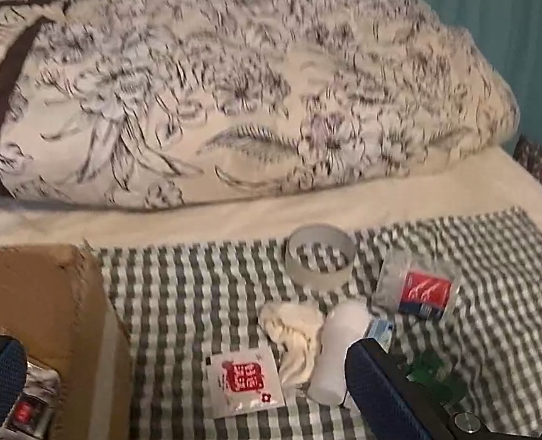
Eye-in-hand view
**What's the distance to the point at x=358, y=386 from the camera position?
[a] 21.5 centimeters
[b] 10.6 centimeters**
[b]

**Can you tell how far the point at x=219, y=77 is from the camera?
[a] 75.8 centimeters
[b] 49.9 centimeters**
[b]

**Checking: how far is the point at x=358, y=386 from the point at x=73, y=217?
[a] 31.5 centimeters
[b] 81.6 centimeters
[c] 131.3 centimeters
[d] 50.7 centimeters**
[d]

**How far away does the point at x=388, y=168 sit from the point where this was shot?
[a] 37.1 centimeters
[b] 58.4 centimeters**
[b]

**how far away is the point at x=73, y=217 from the camera in this shot
[a] 25.7 centimeters
[b] 50.5 centimeters**
[b]

**Give me the range from the camera to the point at x=197, y=21.
[a] 56.5 centimeters
[b] 321.6 centimeters
[c] 180.2 centimeters
[d] 100.9 centimeters**
[a]

**what depth is the point at x=235, y=202 at
[a] 54.2 centimeters
[b] 82.2 centimeters**
[a]

